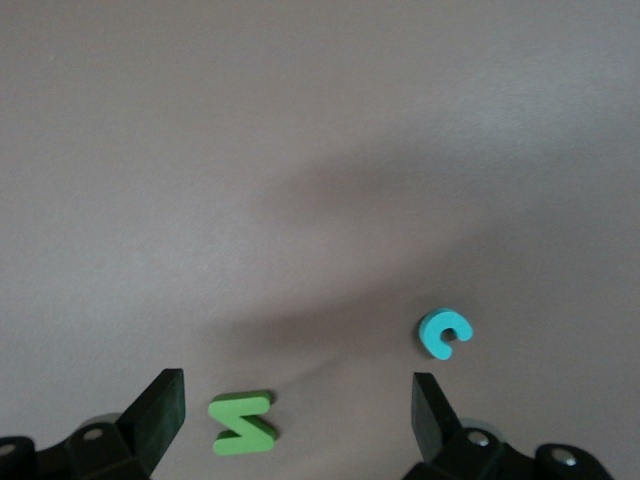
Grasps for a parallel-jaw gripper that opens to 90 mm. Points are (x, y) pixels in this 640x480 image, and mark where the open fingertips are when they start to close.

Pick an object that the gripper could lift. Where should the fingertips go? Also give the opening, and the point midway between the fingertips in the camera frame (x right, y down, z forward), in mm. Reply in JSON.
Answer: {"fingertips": [[411, 362], [469, 296]], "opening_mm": 47, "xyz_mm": [62, 45, 204]}

